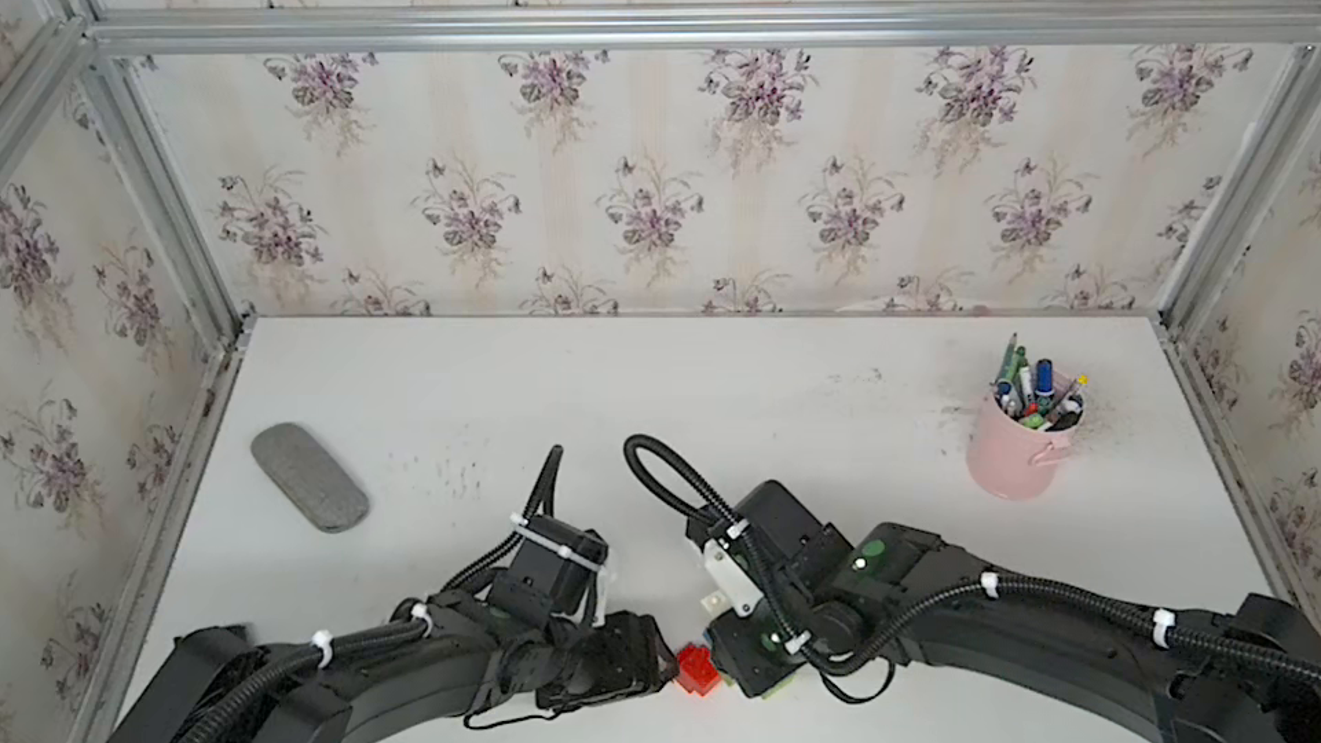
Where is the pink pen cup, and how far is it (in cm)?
(1020, 436), 98.1 cm
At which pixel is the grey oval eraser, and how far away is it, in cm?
(285, 450), 104.9 cm
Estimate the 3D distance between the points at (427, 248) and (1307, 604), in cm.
102.9
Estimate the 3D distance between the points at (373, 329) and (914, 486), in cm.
67.8
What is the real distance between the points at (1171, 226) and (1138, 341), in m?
0.141
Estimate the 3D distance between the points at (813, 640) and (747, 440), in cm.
46.6
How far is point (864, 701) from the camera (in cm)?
73.0
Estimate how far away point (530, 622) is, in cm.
72.7
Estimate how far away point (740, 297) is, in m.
1.250
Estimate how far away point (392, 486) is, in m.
1.067
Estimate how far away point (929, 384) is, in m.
1.162
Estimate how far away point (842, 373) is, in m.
1.172
